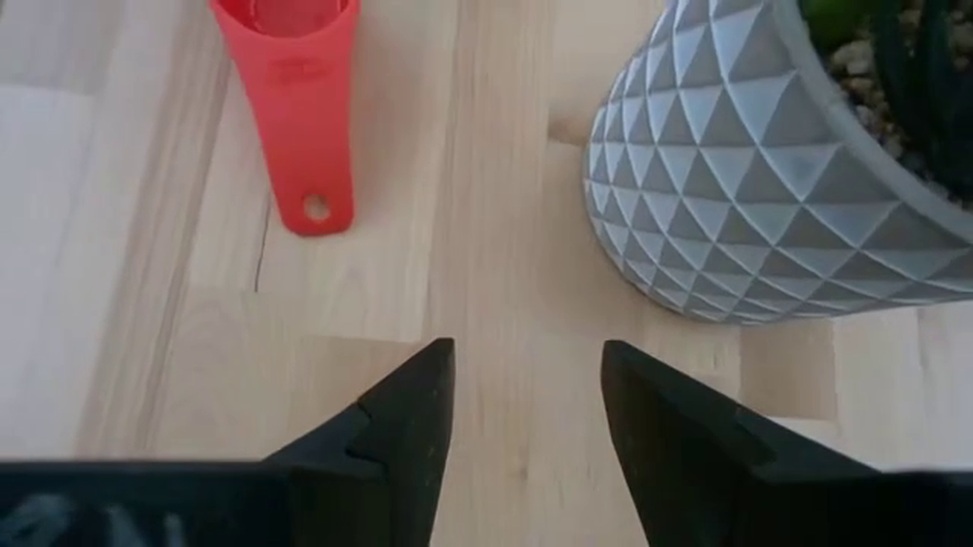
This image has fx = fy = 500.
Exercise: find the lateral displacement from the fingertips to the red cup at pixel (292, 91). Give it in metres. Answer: It comes to 0.081 metres to the left.
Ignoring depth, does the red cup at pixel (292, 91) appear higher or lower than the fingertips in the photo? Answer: In the photo, the red cup at pixel (292, 91) appears higher than the fingertips.
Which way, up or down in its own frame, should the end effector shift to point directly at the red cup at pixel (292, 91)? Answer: It's up.
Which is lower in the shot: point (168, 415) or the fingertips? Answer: In the shot, point (168, 415) appears lower than the fingertips.
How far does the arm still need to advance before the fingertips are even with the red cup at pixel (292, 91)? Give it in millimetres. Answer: About 97 millimetres along the axis.
